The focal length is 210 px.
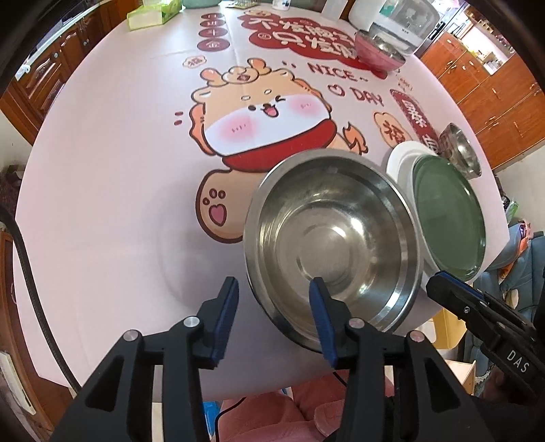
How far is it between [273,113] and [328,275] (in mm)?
184

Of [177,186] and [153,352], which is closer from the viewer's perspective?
[153,352]

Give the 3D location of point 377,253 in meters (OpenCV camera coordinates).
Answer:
(0.103, 0.022, 0.183)

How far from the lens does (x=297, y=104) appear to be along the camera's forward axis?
22.5 centimetres

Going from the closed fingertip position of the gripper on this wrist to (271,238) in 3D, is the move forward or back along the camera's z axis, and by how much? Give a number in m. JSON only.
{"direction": "forward", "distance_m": 0.035}

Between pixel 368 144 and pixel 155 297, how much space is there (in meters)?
0.289

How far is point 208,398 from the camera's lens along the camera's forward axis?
0.132 meters

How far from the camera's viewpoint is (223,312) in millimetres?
87

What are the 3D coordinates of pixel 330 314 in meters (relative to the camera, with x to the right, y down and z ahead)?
(0.026, 0.037, 0.085)

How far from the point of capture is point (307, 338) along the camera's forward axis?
0.374ft

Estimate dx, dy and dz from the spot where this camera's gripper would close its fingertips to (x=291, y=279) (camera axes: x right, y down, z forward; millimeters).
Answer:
(17, 6, 41)

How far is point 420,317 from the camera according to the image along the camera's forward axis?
19.2cm

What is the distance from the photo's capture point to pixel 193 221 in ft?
0.549

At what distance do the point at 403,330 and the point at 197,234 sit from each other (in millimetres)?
240

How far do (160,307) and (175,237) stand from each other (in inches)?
2.37

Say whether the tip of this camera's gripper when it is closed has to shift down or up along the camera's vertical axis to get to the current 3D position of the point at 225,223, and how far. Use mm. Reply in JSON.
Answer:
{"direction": "up", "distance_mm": 41}

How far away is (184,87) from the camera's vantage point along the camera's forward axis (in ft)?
0.658

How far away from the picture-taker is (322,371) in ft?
0.518

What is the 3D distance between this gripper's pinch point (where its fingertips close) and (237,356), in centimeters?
7.6

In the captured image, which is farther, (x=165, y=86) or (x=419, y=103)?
(x=419, y=103)

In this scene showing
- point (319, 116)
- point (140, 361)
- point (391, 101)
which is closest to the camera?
point (140, 361)

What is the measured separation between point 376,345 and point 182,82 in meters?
0.314

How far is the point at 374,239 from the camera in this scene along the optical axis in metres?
0.186

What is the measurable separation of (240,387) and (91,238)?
19.0 cm

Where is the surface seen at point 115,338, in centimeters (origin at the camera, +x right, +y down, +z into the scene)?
(-13.6, 9.5, 12.7)

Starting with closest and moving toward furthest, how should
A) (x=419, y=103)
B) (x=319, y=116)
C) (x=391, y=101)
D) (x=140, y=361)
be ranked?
1. (x=140, y=361)
2. (x=319, y=116)
3. (x=391, y=101)
4. (x=419, y=103)

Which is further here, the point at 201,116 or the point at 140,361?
the point at 201,116
